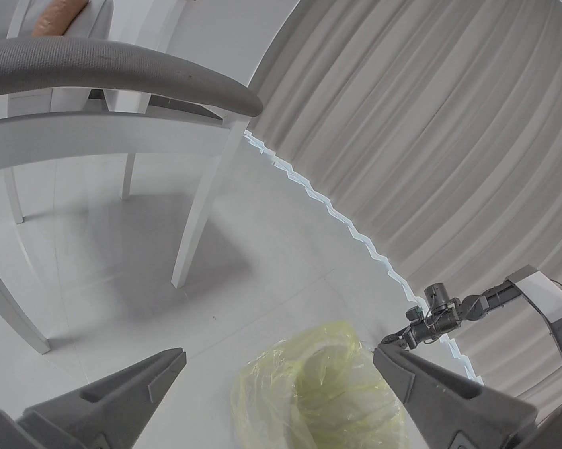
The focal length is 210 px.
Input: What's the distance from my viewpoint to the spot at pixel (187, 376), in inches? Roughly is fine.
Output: 13
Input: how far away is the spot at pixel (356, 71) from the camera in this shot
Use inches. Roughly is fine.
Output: 50
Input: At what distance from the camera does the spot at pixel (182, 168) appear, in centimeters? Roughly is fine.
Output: 89
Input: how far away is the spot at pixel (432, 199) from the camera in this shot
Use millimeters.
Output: 1075
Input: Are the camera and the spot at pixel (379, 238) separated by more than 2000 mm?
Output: no
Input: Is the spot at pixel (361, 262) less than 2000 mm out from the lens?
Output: yes
